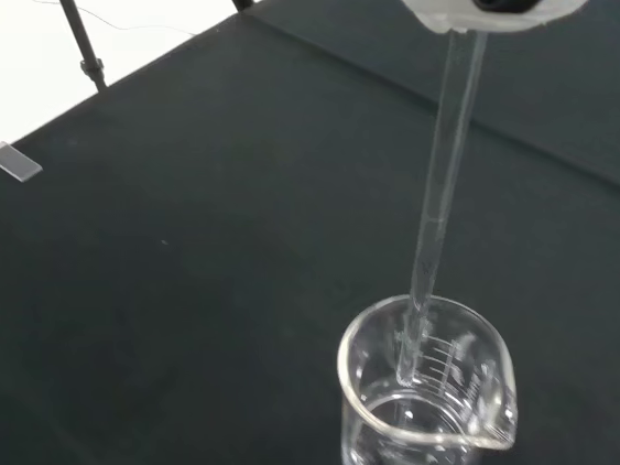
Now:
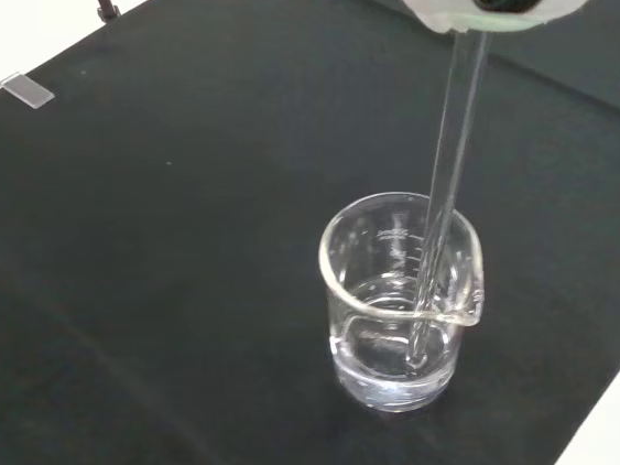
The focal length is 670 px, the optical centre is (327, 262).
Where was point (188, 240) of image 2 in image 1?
[184, 327]
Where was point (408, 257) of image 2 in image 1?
[427, 357]
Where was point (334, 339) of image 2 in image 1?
[346, 449]
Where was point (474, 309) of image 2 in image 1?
[506, 429]
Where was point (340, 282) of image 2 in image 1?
[355, 389]
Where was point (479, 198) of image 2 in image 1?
[488, 282]
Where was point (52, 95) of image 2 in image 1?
[40, 167]
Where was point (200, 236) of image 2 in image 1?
[197, 322]
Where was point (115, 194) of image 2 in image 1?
[105, 275]
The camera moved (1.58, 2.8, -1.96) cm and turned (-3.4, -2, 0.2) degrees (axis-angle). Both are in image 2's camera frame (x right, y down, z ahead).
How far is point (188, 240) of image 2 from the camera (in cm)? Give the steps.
In image 1: (184, 327)
Lens distortion: small
Corrected for the turn = (184, 327) rotated by (3.4, 2, -0.2) degrees = (209, 287)
Parallax in y = 287 − 240 = 47 px
Pixels from centre = 287 − 262 = 25 px
Depth = (focal length × move down − pixels from centre × move ahead) ÷ parallax = (670 × 2.8 − 25 × (-1.96)) ÷ 47 = (1876 − (-49)) ÷ 47 = 1925 ÷ 47 = 41.0 cm
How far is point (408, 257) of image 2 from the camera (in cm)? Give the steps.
In image 1: (427, 357)
Lens distortion: small
Corrected for the turn = (427, 357) rotated by (3.4, 2, -0.2) degrees = (451, 317)
Parallax in y = 317 − 257 = 60 px
Pixels from centre = 317 − 262 = 55 px
Depth = (focal length × move down − pixels from centre × move ahead) ÷ parallax = (670 × 2.8 − 55 × (-1.96)) ÷ 60 = (1876 − (-107.8)) ÷ 60 = 1983.8 ÷ 60 = 33.1 cm
